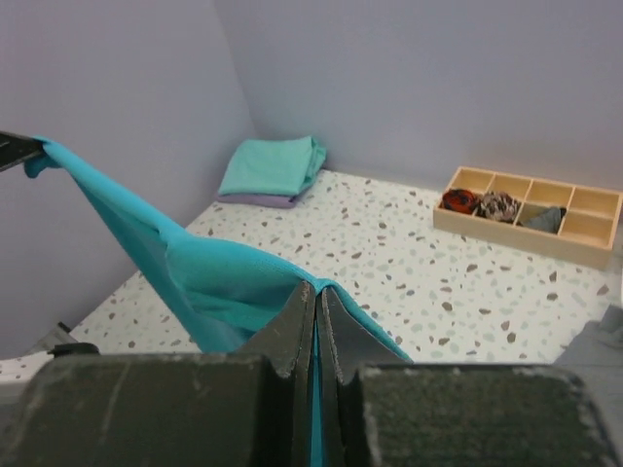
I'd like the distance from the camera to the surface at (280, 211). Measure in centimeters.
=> ~98.5 centimeters
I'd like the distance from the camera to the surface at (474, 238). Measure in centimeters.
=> ~77.6 centimeters
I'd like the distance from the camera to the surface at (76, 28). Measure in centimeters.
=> ~73.7 centimeters
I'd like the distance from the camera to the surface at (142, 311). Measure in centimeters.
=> ~83.4 centimeters
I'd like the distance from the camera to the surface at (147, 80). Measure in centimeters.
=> ~87.5 centimeters
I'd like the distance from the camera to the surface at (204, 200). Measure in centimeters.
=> ~109.7 centimeters
